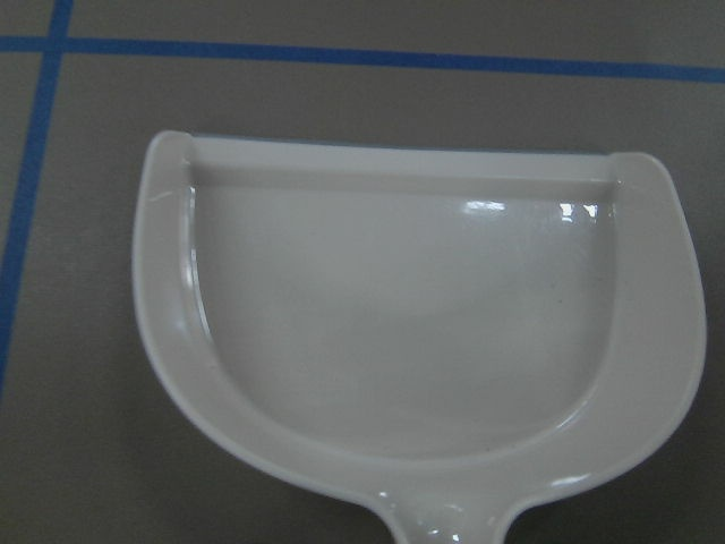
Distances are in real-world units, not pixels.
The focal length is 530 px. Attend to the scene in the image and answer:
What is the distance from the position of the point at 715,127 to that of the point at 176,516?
0.33m

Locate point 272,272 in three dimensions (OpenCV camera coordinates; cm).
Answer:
(-4.2, -0.1, 24.6)

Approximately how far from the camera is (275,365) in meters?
0.23

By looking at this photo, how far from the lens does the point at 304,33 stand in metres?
0.29

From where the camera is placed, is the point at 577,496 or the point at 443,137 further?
the point at 443,137

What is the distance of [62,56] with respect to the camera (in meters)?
0.28

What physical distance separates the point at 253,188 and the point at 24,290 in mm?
113

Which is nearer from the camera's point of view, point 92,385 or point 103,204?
point 92,385

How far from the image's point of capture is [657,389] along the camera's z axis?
0.729 feet

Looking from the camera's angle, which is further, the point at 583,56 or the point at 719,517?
the point at 583,56

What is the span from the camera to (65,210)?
0.825ft

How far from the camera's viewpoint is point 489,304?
0.25 meters

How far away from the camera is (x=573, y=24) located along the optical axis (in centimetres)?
30.1

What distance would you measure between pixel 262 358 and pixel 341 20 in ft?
0.62

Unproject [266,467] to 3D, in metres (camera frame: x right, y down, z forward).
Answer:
(-0.036, 0.073, 0.199)

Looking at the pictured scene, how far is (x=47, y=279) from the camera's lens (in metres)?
0.24

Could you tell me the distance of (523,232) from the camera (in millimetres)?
258

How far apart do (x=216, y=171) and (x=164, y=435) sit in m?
0.12

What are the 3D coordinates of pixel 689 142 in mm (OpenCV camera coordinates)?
(176, -72, 283)

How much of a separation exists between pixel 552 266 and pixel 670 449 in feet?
0.31

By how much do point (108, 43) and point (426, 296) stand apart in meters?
0.22

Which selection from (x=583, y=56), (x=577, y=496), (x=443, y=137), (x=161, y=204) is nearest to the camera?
(x=577, y=496)

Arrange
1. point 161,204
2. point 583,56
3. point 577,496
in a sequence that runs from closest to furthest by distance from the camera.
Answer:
1. point 577,496
2. point 161,204
3. point 583,56
